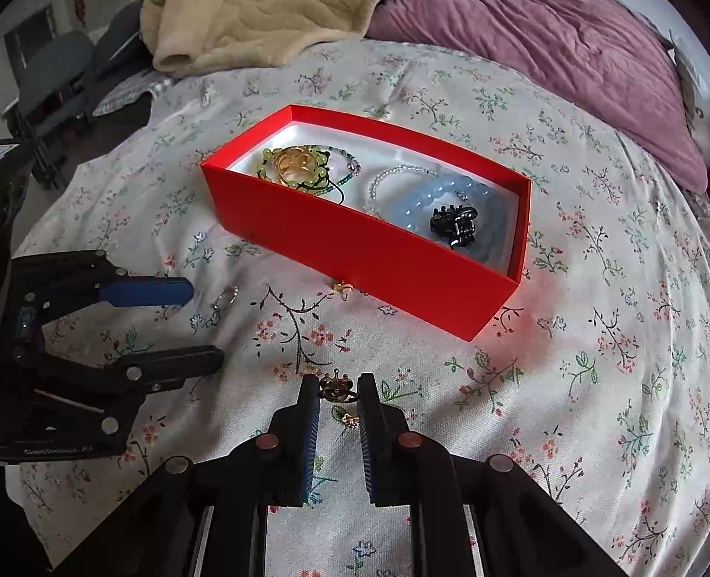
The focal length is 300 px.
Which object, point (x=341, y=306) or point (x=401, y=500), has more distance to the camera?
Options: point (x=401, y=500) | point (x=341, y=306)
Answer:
point (x=341, y=306)
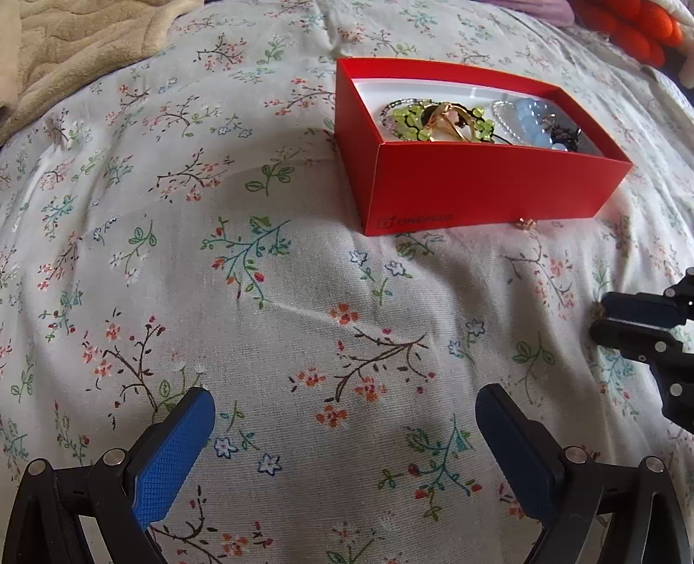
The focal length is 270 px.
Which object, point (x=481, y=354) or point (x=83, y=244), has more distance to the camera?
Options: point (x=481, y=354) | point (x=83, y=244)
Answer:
point (x=83, y=244)
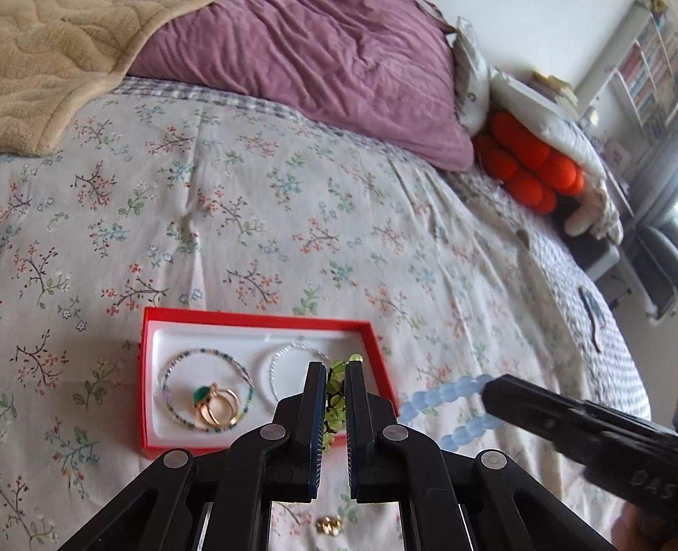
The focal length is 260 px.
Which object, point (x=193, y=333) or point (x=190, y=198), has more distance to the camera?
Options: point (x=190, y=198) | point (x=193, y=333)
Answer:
point (x=190, y=198)
